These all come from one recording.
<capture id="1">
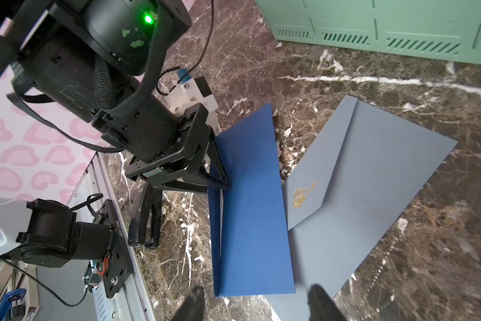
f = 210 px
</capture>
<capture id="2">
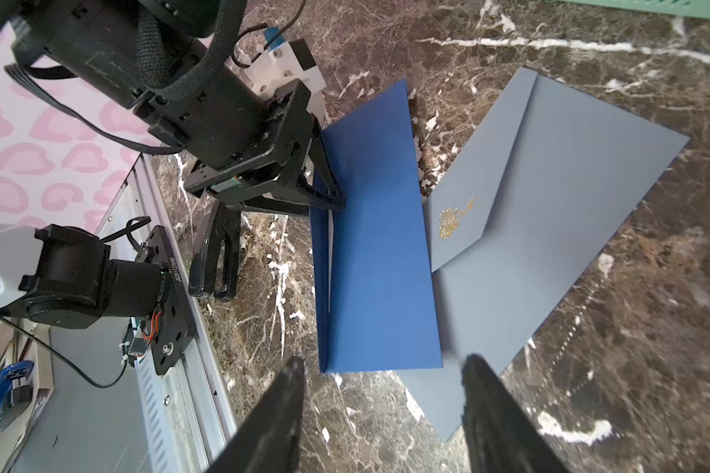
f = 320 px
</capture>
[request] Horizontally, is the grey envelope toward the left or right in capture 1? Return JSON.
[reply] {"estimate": "right"}
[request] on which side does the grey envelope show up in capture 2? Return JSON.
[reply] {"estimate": "right"}
